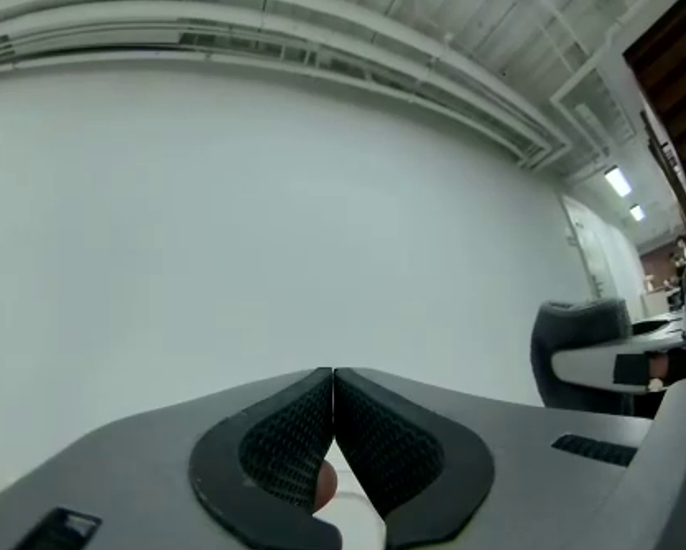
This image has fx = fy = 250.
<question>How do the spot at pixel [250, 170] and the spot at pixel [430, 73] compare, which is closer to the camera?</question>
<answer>Of the two, the spot at pixel [250, 170] and the spot at pixel [430, 73], the one nearest the camera is the spot at pixel [250, 170].</answer>
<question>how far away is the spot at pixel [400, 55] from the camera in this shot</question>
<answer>The camera sees the spot at pixel [400, 55] at a depth of 108.7 centimeters.</answer>
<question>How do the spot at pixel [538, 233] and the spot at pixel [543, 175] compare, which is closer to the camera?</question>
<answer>Of the spot at pixel [538, 233] and the spot at pixel [543, 175], the one in front from the camera's view is the spot at pixel [538, 233].</answer>
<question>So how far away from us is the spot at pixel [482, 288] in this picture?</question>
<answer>Along the camera's viewing axis, the spot at pixel [482, 288] is 124.9 centimeters out.</answer>
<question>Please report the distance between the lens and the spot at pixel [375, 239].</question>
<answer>The camera is separated from the spot at pixel [375, 239] by 107.1 centimeters.</answer>
